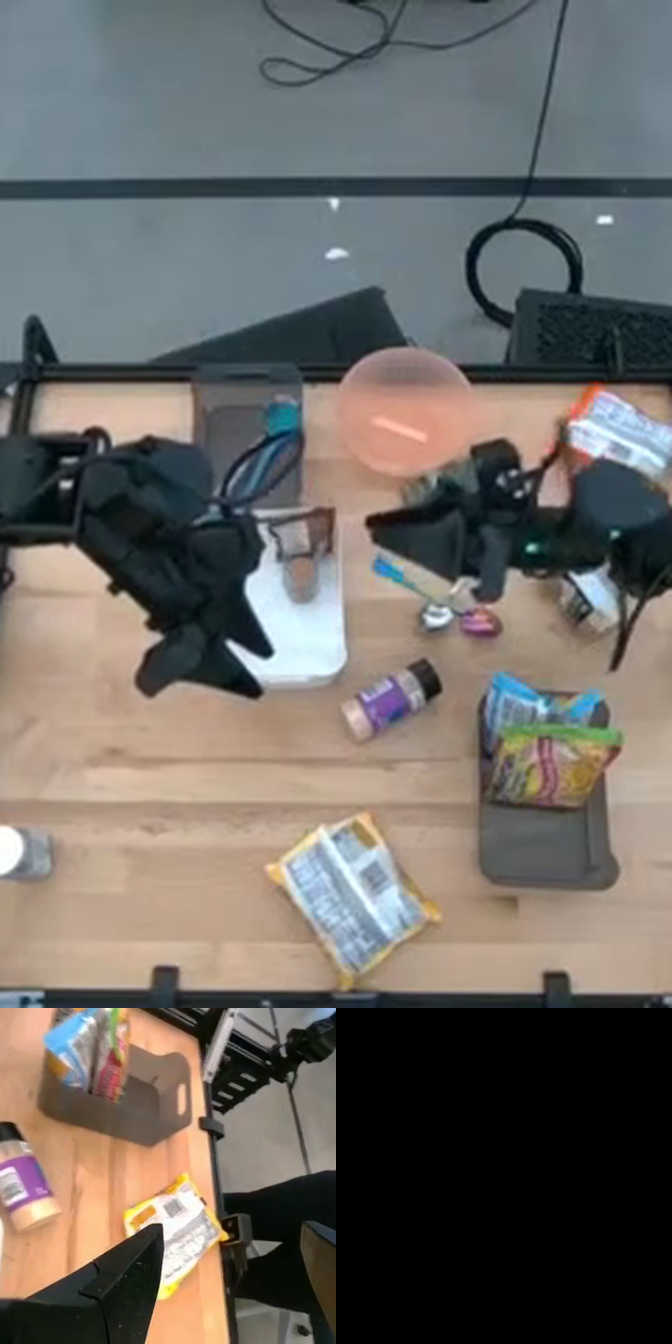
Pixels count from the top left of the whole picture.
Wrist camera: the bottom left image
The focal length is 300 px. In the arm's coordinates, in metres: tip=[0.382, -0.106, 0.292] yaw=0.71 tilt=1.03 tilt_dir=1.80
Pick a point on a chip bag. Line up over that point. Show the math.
Chip bag: at (176, 1232)
Spot straight below the gripper: (40, 1307)
Error right in the image: about 0.134 m
Error up in the image: about 0.098 m
Image right, in the arm's axes = (cos(yaw), sin(yaw)) = (cos(0.71), sin(0.71)) = (0.758, 0.652)
Image up, in the arm's axes = (-sin(yaw), cos(yaw)) = (-0.652, 0.758)
Move = error right * image right + error up * image up = 0.134 * (0.758, 0.652) + 0.098 * (-0.652, 0.758) = (0.038, 0.162) m
New position = tip + move = (0.382, -0.106) + (0.038, 0.162) = (0.420, 0.056) m
Distance to move = sqrt(0.038^2 + 0.162^2) = 0.166 m
Lined up before the move (within 0.02 m)? 0.166 >= 0.02, so no
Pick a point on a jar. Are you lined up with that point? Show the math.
Jar: at (18, 1176)
Spot straight below the gripper: (40, 1307)
Error right in the image: about -0.060 m
Error up in the image: about 0.112 m
Image right, in the arm's axes = (cos(yaw), sin(yaw)) = (cos(0.71), sin(0.71)) = (0.758, 0.652)
Image up, in the arm's axes = (-sin(yaw), cos(yaw)) = (-0.652, 0.758)
Move = error right * image right + error up * image up = -0.060 * (0.758, 0.652) + 0.112 * (-0.652, 0.758) = (-0.119, 0.046) m
New position = tip + move = (0.382, -0.106) + (-0.119, 0.046) = (0.263, -0.060) m
Distance to move = sqrt((-0.119)^2 + 0.046^2) = 0.128 m
Lined up (within 0.02 m)? 0.128 >= 0.02, so no
